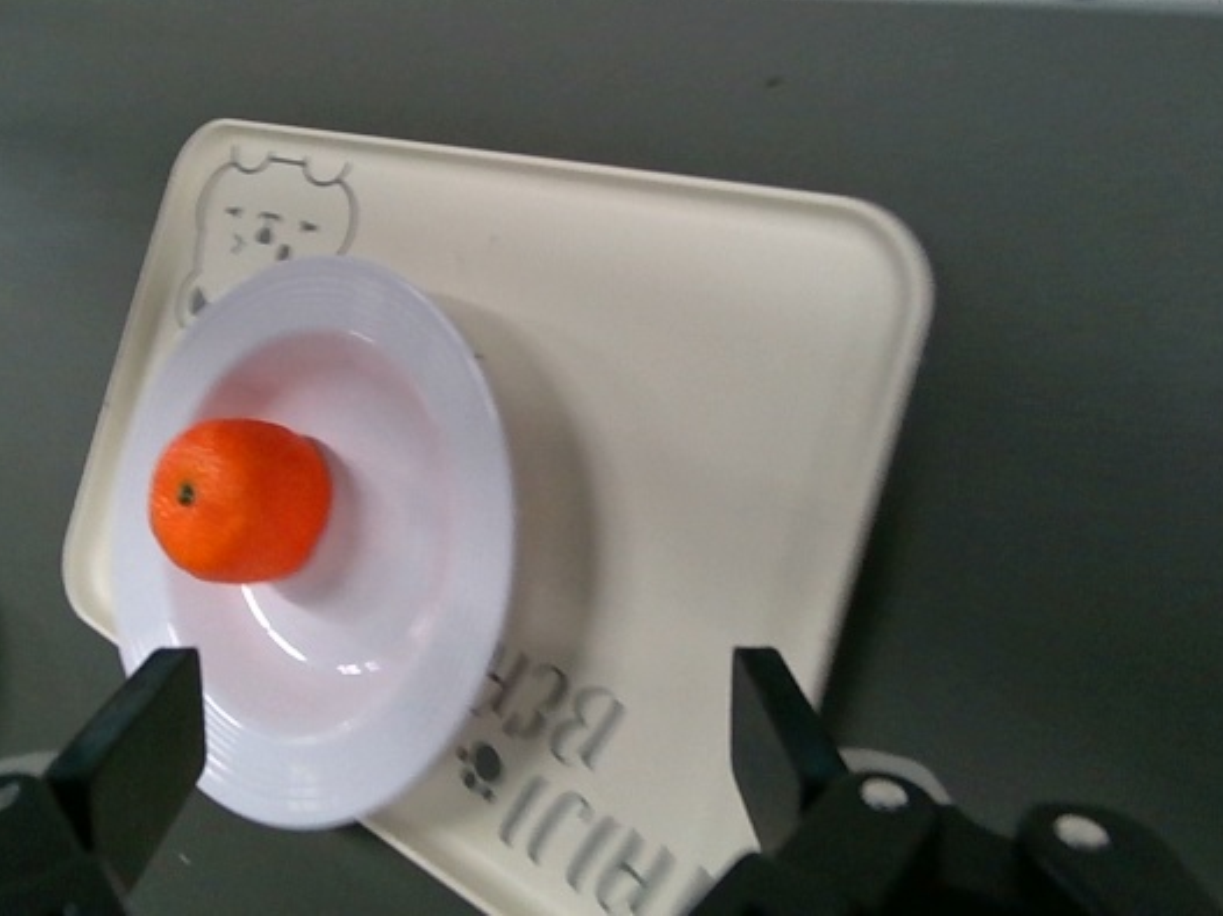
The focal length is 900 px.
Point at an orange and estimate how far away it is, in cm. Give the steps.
Location: (240, 487)
Edge pixels: (149, 501), (331, 501)
Apparent span = 331 - 149 = 182 px
True span ≈ 7.3 cm
Depth = focal length * true span / apparent span = 900 * 7.3 / 182 = 36.1 cm
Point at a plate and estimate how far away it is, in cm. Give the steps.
Location: (345, 670)
Edge pixels: (312, 259), (312, 826)
Apparent span = 826 - 259 = 567 px
True span ≈ 22.0 cm
Depth = focal length * true span / apparent span = 900 * 22.0 / 567 = 34.9 cm
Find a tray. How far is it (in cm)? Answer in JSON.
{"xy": [696, 347], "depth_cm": 31.6}
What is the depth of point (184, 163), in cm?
47.9
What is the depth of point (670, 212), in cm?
32.9
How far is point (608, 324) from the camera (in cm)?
33.6
